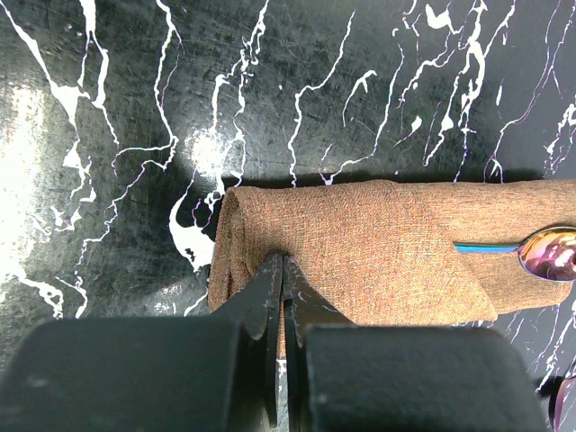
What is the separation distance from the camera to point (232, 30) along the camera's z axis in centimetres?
12.8

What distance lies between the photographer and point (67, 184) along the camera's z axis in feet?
0.397

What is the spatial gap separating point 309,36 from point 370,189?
69 mm

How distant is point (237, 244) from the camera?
140 mm

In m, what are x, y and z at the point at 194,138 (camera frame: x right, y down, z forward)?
(-0.036, -0.031, 0.134)

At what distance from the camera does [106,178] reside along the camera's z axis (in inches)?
4.95

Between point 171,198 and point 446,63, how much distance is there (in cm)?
14.6

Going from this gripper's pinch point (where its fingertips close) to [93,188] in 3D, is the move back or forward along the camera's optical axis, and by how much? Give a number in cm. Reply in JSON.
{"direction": "back", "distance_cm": 2.4}

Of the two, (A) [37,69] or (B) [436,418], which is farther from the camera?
(A) [37,69]

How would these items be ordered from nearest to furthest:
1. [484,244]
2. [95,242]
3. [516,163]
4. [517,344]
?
1. [95,242]
2. [484,244]
3. [516,163]
4. [517,344]

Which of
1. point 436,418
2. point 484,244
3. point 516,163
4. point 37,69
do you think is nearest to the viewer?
point 436,418

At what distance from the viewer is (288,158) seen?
0.501 ft

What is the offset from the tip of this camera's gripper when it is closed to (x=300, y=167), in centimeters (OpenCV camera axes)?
(0.7, -4.2, 0.7)

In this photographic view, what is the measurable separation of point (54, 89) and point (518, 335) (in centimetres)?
34.2

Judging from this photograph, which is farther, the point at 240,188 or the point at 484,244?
the point at 484,244

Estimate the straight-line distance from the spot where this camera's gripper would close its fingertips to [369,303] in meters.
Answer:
0.049

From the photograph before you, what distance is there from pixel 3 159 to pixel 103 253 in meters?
0.044

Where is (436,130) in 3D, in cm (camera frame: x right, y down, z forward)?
(7.6, -4.7, 18.2)

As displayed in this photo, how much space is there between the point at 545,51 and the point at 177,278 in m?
0.233

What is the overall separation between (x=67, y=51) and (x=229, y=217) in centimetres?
7.7

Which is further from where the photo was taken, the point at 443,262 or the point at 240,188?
the point at 443,262

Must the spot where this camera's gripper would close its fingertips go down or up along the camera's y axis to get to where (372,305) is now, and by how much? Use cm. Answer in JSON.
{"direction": "down", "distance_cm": 2.2}

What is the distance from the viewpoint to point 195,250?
0.484 ft

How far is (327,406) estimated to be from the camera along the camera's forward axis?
3.0 centimetres

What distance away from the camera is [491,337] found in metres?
0.033

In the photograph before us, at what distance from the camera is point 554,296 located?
23.2 cm

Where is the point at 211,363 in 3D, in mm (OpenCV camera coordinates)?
(-7, 13, 32)
